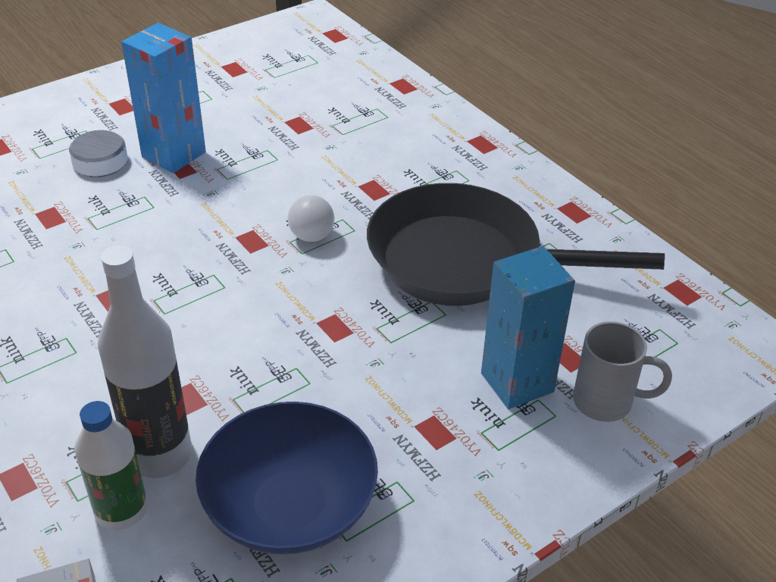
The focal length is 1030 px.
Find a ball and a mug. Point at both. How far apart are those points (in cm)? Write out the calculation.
Ball: pixel (311, 218), depth ≈ 142.8 cm
Mug: pixel (610, 381), depth ≈ 118.9 cm
Gap in the image plane ≈ 41.9 cm
Depth gap = 142.8 - 118.9 = 23.9 cm
Straight-line distance = √(gap in the image plane² + depth gap²) = √(41.9² + 23.9²) = 48.2 cm
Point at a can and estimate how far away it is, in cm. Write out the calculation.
Pixel: (98, 153)
Opposite edges: (70, 159), (125, 148)
Size in the image = √((125 - 70)² + (159 - 148)²) = 56 px
True size ≈ 8.3 cm
Distance = focal length × true size / size in the image = 1030 × 8.3 / 56 = 152.7 cm
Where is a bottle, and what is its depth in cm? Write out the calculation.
Pixel: (142, 370)
Opposite edges: (104, 369), (174, 352)
Size in the image = √((174 - 104)² + (369 - 352)²) = 72 px
True size ≈ 7.3 cm
Distance = focal length × true size / size in the image = 1030 × 7.3 / 72 = 104.4 cm
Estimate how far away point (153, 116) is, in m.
1.537
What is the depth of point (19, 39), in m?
3.603
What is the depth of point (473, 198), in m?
1.507
